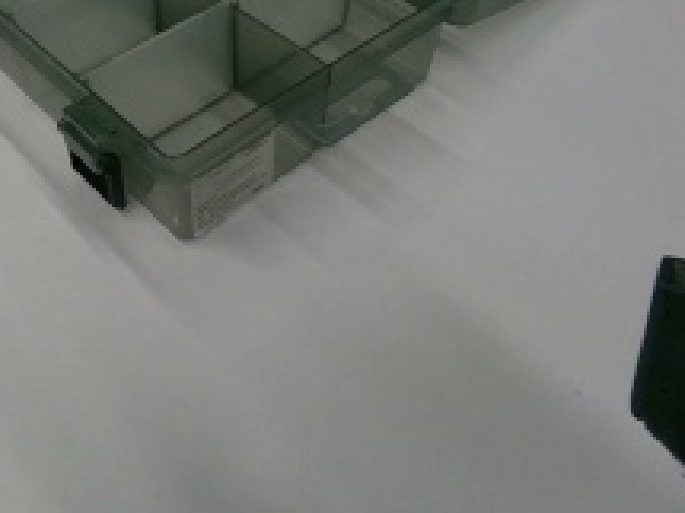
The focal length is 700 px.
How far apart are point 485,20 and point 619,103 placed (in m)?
0.07

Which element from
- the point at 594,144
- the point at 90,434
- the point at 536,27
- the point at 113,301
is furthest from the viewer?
the point at 536,27

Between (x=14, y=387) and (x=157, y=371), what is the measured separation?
0.04 m

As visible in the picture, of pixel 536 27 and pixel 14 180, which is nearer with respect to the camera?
pixel 14 180

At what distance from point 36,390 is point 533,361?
143 millimetres

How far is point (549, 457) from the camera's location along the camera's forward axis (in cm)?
19.5

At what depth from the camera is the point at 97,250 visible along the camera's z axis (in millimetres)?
219

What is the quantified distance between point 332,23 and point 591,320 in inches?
6.08

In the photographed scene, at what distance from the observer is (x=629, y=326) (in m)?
0.22

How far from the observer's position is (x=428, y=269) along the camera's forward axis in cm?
22.8

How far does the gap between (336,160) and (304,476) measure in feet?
0.38

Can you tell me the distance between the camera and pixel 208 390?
0.20 metres

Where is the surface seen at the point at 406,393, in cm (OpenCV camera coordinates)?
(1.7, 3.8, 20.2)

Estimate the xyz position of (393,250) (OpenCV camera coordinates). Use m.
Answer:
(0.016, -0.002, 0.232)

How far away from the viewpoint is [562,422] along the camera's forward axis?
0.20 m

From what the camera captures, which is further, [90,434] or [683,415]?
[90,434]

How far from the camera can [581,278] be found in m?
0.23

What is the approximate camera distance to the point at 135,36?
0.897ft

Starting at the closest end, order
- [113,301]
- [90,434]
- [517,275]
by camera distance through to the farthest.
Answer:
[90,434]
[113,301]
[517,275]

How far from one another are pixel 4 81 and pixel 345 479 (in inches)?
8.03

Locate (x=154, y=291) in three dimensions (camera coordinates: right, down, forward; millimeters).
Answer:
(-59, 11, 212)

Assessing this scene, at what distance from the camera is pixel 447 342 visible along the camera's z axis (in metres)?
0.21

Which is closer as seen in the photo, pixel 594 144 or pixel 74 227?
pixel 74 227
